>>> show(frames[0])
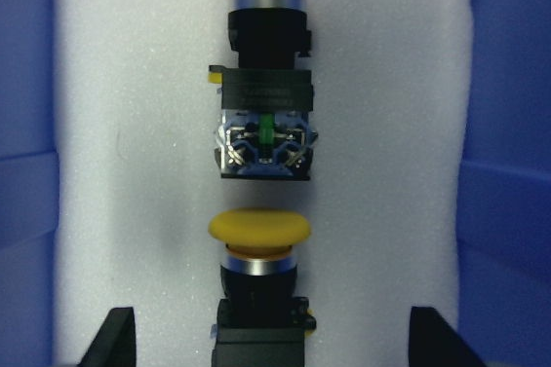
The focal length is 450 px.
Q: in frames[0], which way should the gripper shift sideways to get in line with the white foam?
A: Left
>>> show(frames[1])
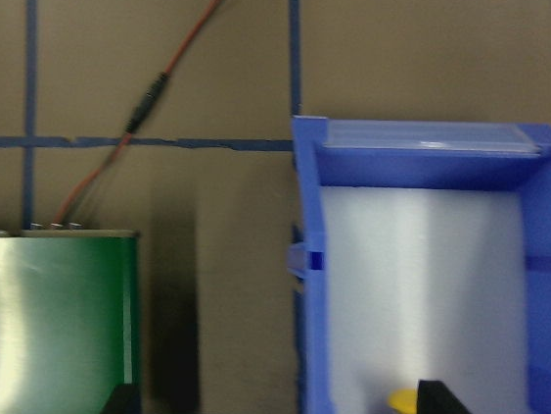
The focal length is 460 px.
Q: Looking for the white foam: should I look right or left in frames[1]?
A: Right
